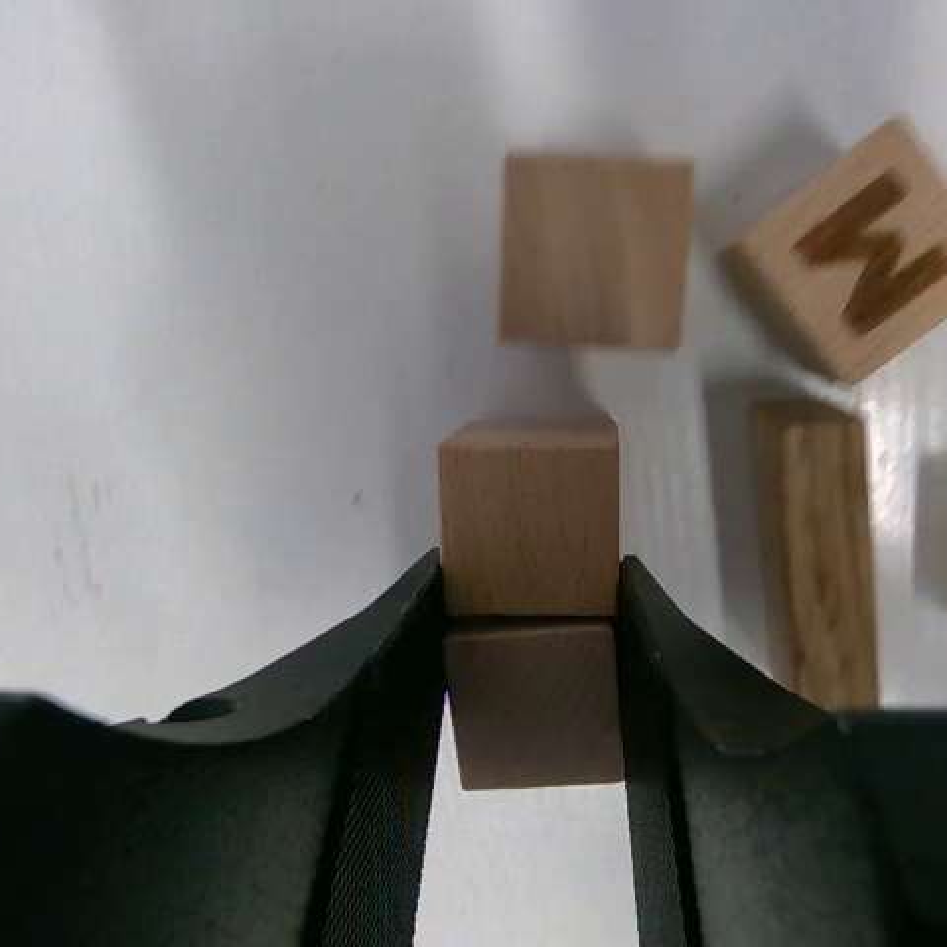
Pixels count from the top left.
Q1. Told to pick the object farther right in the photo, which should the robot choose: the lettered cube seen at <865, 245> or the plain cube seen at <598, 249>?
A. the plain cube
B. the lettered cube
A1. B

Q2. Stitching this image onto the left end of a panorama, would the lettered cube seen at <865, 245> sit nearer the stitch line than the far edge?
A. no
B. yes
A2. B

